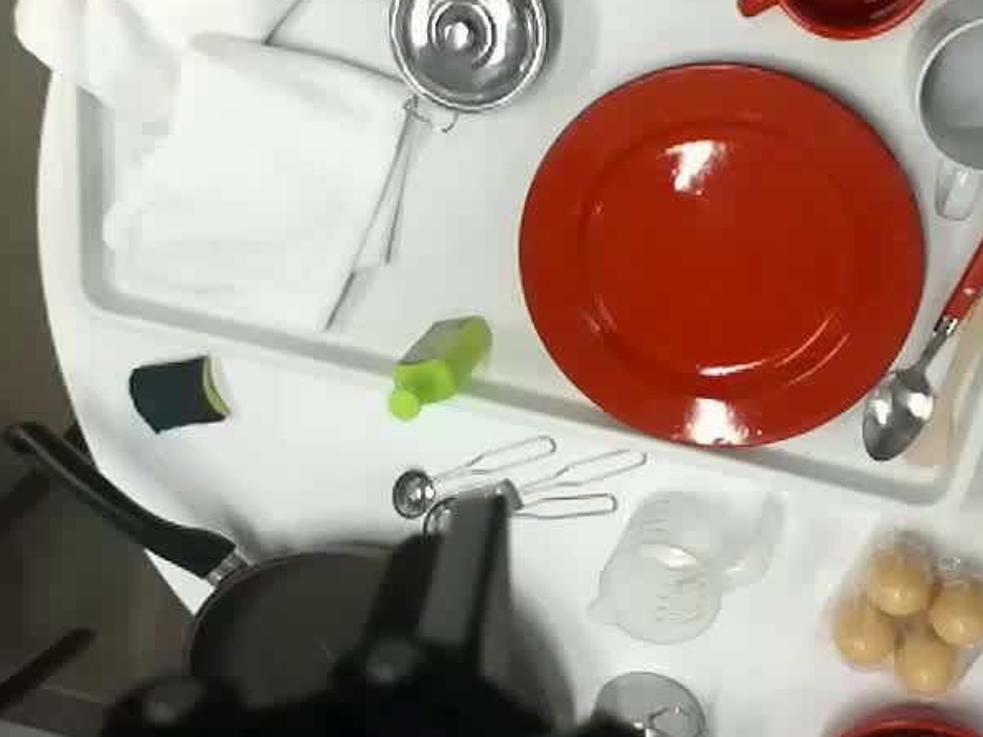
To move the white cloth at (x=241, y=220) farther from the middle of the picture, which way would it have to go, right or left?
left
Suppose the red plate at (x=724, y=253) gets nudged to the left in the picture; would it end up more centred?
yes
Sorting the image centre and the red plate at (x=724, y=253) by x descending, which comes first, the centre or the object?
the object
